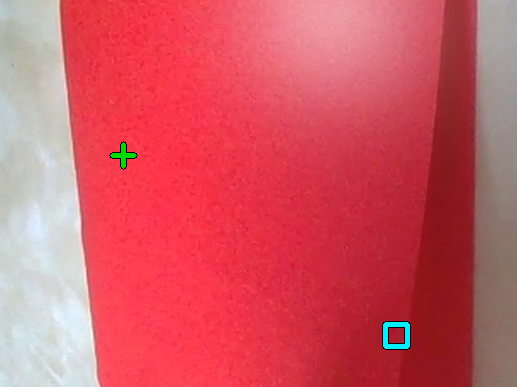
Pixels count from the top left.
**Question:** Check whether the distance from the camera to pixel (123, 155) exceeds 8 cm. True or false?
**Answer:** True.

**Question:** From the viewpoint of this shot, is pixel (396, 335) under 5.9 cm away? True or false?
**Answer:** False.

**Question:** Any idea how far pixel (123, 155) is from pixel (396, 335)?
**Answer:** 7.5 cm.

